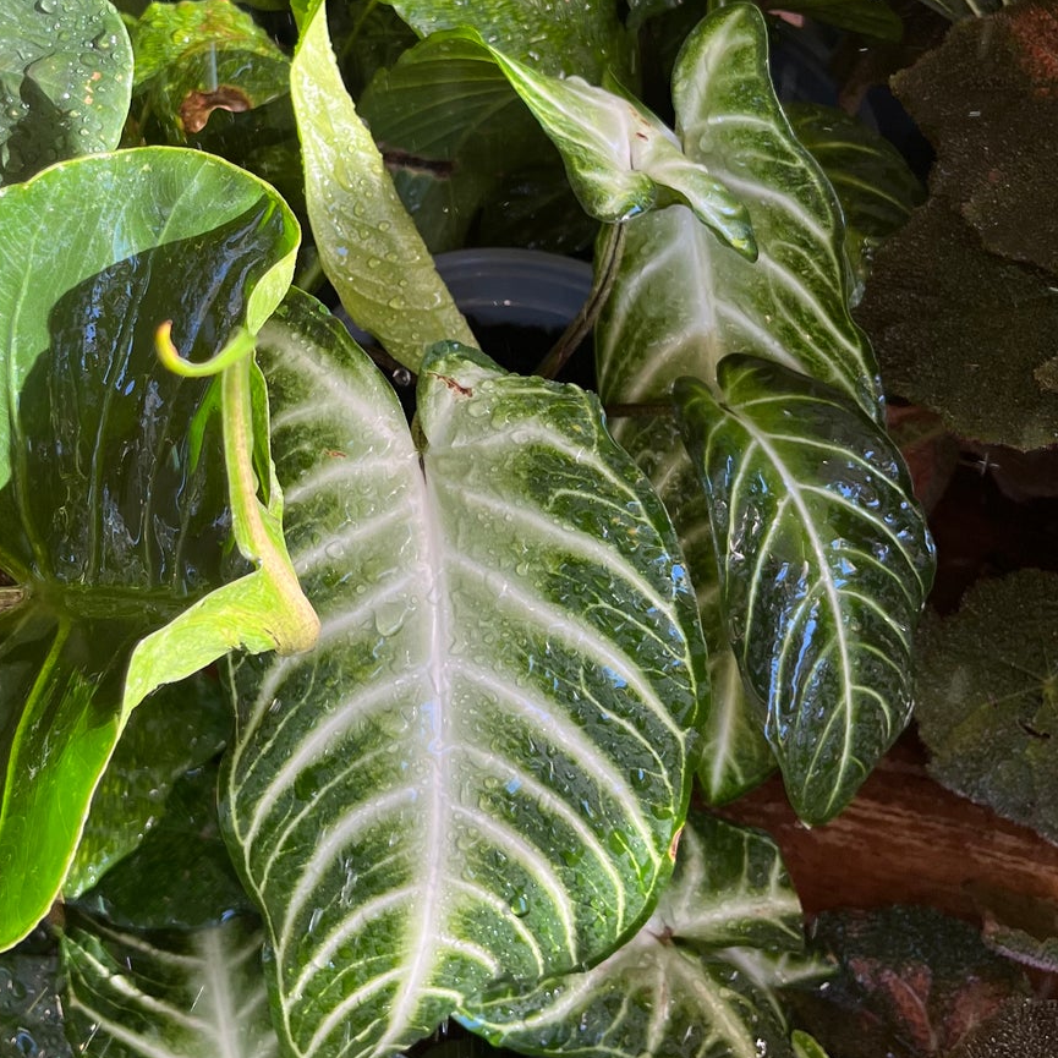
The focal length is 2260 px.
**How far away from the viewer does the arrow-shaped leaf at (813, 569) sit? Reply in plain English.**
In this image, the depth of the arrow-shaped leaf at (813, 569) is roughly 0.594 m.

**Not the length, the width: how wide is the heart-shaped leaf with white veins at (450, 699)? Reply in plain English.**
The estimated width of the heart-shaped leaf with white veins at (450, 699) is 0.110 m.

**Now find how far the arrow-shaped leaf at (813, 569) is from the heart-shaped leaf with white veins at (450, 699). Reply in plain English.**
The Euclidean distance from the heart-shaped leaf with white veins at (450, 699) to the arrow-shaped leaf at (813, 569) measures 0.110 m.

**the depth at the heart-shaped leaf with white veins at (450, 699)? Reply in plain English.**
The heart-shaped leaf with white veins at (450, 699) lies at roughly 0.552 m from the camera.

